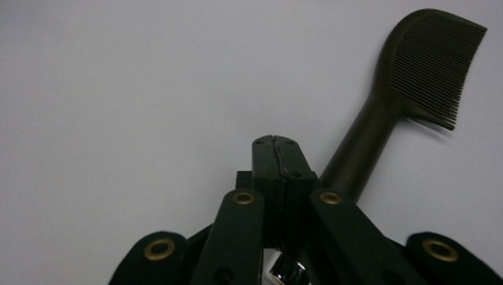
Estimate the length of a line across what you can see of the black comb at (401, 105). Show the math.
Actual size ≈ 4.8 cm
Opposite edges: (371, 90), (451, 129)
Apparent size = √((451 - 371)² + (129 - 90)²) = 89 px
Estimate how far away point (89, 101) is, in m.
0.156
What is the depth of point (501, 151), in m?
0.135
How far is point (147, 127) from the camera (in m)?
0.146
